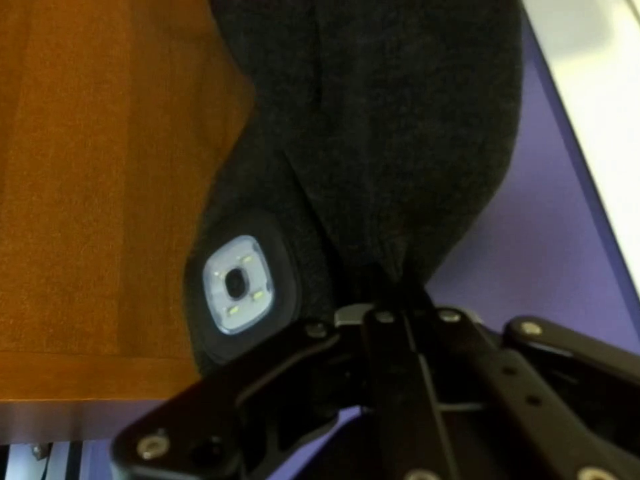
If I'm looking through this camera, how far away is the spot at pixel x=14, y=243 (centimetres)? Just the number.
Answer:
35.7
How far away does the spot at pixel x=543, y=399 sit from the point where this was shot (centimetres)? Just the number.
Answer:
9.0
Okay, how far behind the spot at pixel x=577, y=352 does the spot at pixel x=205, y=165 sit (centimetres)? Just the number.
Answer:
39.7
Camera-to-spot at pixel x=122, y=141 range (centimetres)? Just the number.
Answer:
45.5
